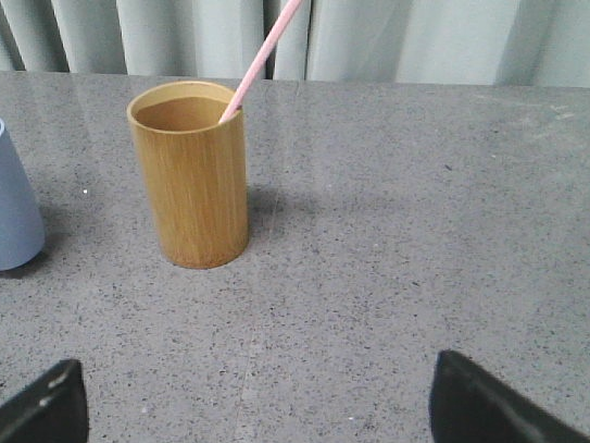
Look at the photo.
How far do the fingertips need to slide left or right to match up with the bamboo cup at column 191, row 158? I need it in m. left: 0.050 metres
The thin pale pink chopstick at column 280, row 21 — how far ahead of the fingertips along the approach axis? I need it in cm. 26.3 centimetres
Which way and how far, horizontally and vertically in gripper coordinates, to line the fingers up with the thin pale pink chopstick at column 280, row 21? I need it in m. right: 0.010 metres, up: 0.086 metres
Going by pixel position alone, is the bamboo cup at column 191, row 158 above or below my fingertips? above
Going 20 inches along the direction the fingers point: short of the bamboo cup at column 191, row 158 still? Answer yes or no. no
